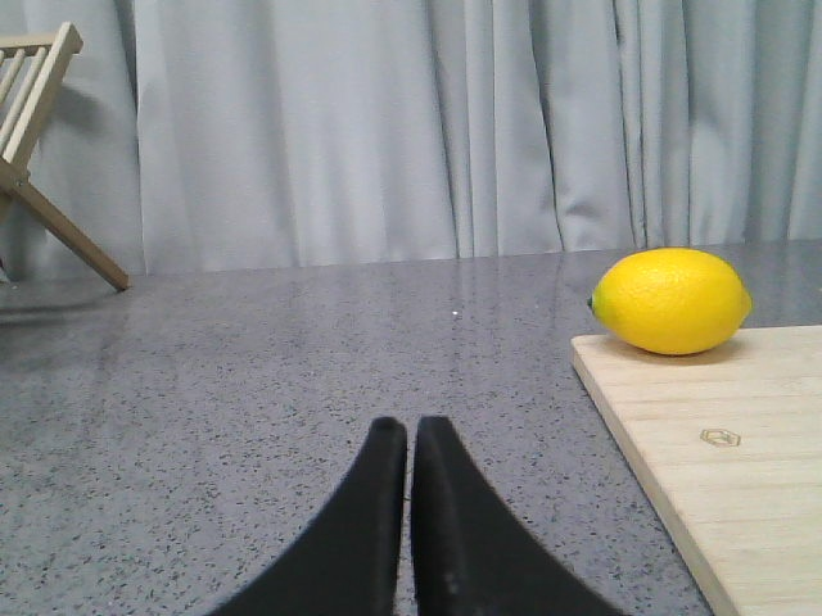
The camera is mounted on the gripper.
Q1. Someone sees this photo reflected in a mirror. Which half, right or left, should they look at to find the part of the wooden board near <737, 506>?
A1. left

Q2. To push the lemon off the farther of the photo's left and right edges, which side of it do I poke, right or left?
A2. right

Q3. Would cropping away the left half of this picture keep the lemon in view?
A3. yes

